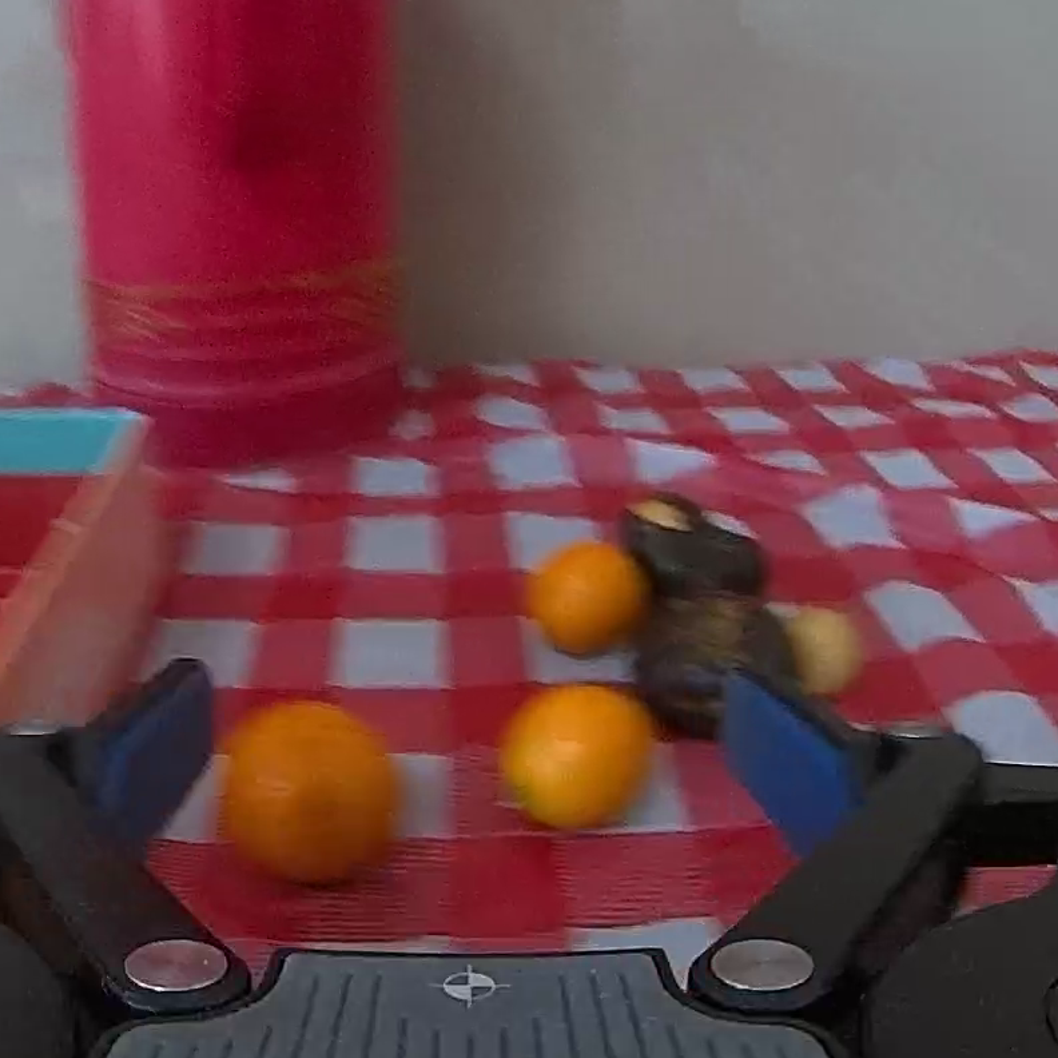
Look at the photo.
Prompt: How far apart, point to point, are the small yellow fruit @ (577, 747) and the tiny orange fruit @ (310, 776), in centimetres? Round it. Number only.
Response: 6

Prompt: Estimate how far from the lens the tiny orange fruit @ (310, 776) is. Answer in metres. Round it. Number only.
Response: 0.19

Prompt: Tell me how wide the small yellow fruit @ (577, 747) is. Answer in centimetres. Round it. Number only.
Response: 3

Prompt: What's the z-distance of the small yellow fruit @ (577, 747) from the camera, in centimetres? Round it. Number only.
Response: 20

